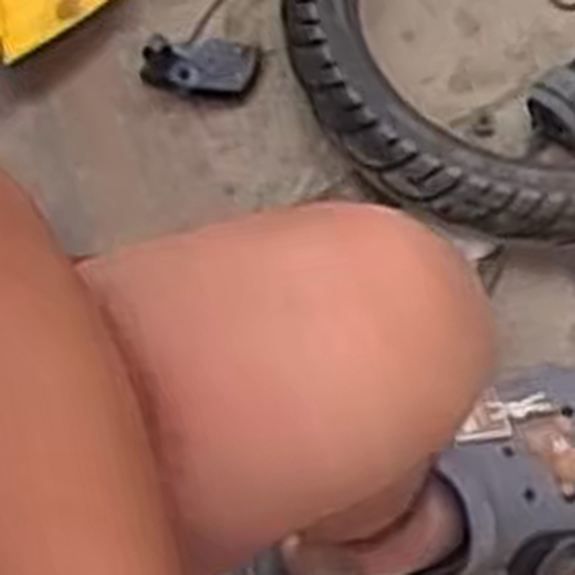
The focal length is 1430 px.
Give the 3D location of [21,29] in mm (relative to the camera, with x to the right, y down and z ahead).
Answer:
(-172, -167, 933)

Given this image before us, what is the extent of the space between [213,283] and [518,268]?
1.625ft

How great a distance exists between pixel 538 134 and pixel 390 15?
134mm

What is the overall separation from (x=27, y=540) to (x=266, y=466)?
0.090 meters

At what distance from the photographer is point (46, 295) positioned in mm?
410

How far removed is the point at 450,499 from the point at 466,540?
0.031 m

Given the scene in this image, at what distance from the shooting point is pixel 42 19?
934 mm

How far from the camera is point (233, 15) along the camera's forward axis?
96.0 centimetres

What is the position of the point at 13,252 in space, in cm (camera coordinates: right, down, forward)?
(-7.8, -1.0, 41.5)

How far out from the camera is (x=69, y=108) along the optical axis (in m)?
0.968

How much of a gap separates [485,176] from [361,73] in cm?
10.3

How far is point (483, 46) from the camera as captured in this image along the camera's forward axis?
3.138 feet

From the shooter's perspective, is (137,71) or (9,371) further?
(137,71)

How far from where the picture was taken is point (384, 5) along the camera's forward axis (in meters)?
0.960

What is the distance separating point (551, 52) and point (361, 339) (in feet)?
1.875

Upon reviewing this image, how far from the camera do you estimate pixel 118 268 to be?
0.463 m

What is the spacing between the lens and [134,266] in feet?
1.510

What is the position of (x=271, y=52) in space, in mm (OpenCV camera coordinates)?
(-11, -156, 945)

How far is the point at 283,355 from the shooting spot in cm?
43.9
